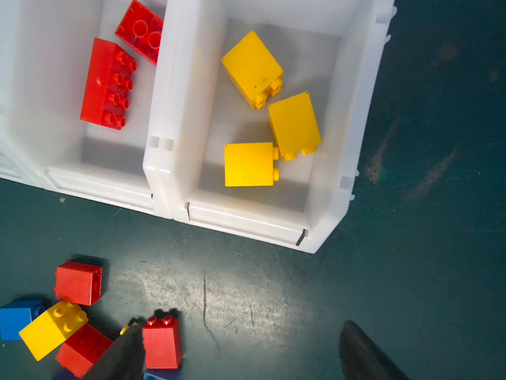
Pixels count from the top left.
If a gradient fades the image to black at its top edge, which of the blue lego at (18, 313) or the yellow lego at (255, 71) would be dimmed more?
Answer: the yellow lego
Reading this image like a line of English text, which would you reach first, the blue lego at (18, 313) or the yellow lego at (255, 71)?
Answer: the blue lego
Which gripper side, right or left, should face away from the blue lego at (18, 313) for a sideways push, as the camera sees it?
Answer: right
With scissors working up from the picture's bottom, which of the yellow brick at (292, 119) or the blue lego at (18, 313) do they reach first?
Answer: the blue lego
